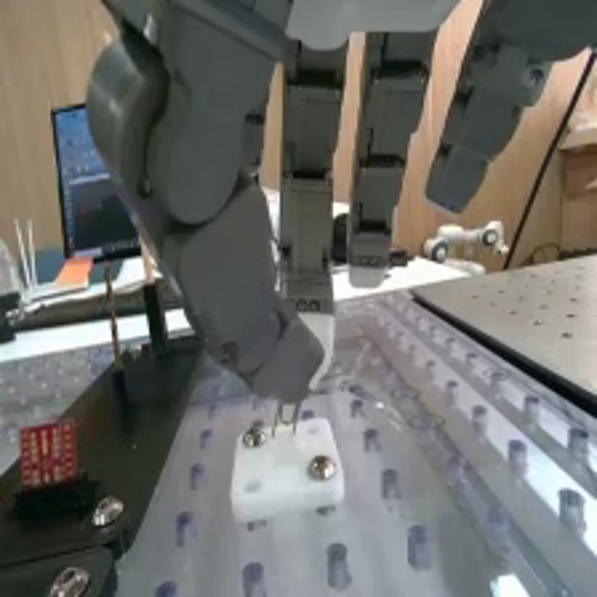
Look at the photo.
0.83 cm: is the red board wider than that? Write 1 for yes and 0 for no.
1
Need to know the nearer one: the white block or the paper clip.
white block
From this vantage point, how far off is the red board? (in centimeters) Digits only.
13.5
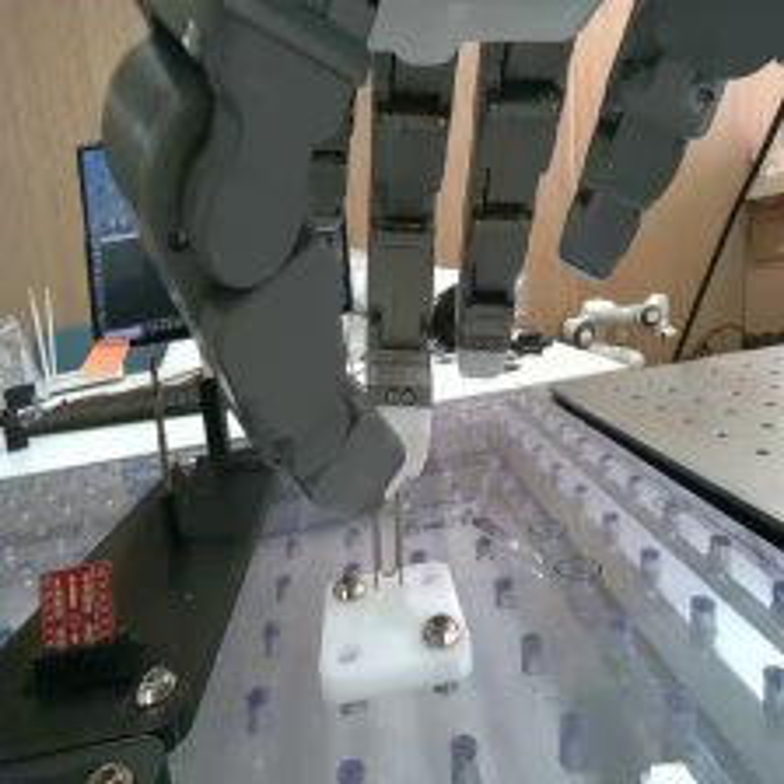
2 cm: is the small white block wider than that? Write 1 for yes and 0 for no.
1
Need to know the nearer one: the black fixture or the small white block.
small white block
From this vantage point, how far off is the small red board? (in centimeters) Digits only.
13.4
